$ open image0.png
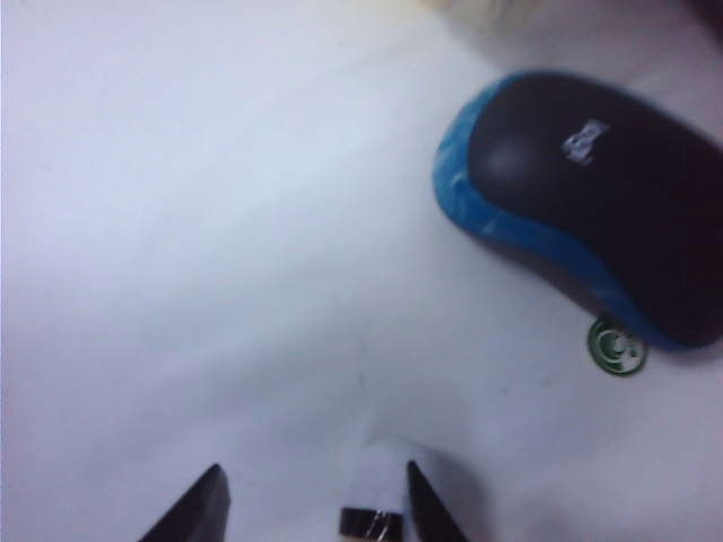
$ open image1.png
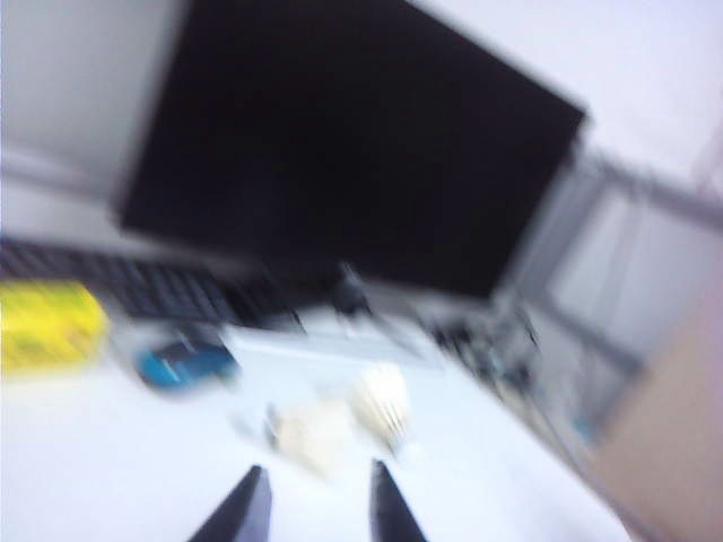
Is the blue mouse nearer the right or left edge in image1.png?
Left
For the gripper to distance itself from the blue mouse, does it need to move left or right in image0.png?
Left
